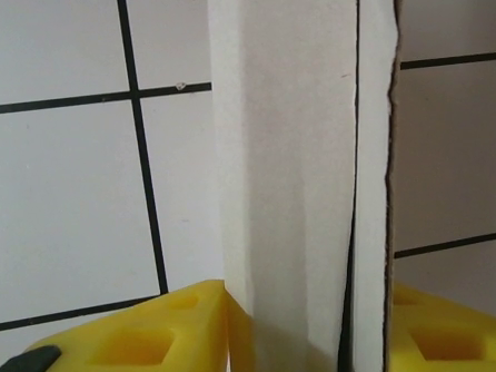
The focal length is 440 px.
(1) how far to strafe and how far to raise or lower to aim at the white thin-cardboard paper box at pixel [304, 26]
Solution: 0.2cm to the right, then 5.8cm up.
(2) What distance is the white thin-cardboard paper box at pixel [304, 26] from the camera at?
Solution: 6.4cm.
